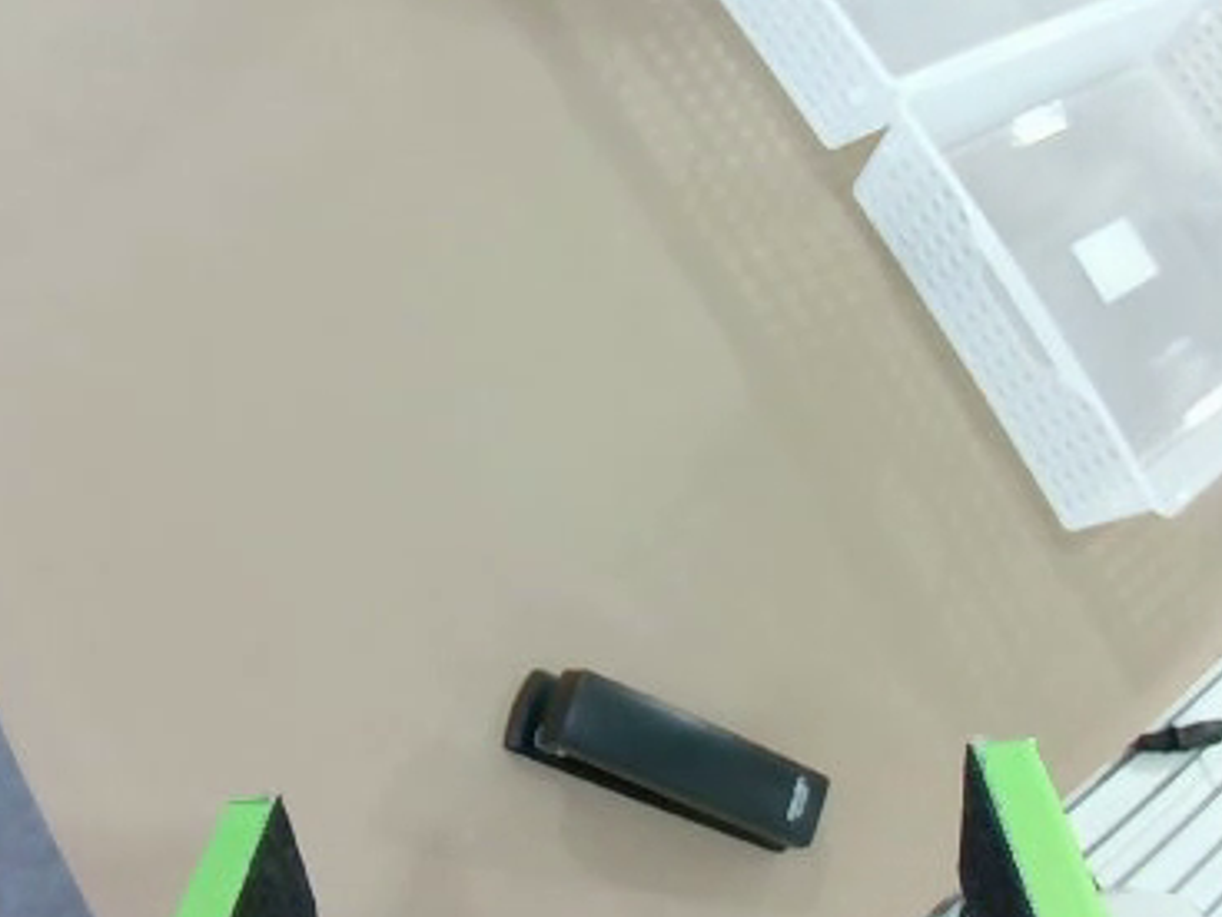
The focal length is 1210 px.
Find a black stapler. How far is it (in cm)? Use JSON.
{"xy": [665, 765], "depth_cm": 41.1}
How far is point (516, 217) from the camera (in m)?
0.514
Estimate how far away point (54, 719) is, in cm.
41.7
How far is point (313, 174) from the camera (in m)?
0.501
